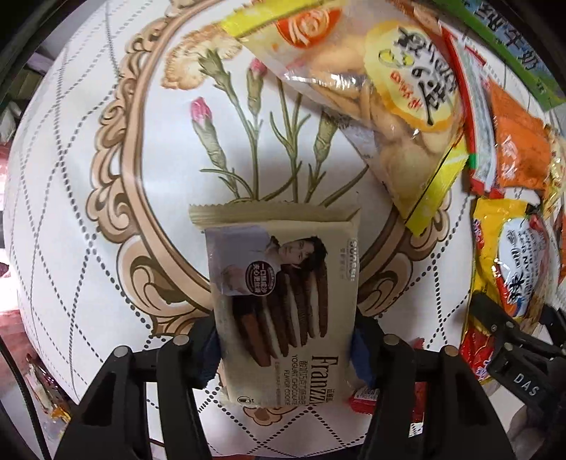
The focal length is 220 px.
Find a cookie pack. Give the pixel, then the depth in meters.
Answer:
(283,304), 0.079 meters

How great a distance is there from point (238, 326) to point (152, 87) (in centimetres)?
13.8

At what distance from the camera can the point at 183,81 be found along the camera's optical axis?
0.293 feet

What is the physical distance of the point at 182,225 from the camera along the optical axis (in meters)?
0.103

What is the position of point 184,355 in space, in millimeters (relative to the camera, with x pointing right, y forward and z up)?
(-37, 67, -43)

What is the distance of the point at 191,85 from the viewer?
0.298 ft

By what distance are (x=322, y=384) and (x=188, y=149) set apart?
13.3 centimetres

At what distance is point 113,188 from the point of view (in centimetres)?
9.5

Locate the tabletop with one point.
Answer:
(88, 230)

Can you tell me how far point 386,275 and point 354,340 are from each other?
0.054 meters

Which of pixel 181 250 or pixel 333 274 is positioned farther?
pixel 181 250

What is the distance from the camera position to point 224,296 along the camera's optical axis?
0.258 ft

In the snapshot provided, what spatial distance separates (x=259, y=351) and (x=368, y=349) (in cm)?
4.4

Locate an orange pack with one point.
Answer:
(520, 149)

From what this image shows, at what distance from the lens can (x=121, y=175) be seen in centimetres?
9.4

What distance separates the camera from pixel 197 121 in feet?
0.314

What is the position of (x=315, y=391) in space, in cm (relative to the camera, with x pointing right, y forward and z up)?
(1.5, 8.6, -7.4)

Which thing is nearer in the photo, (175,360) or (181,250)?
(175,360)

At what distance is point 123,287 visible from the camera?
4.05 inches

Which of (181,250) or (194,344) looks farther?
(181,250)

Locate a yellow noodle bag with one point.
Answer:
[513, 262]
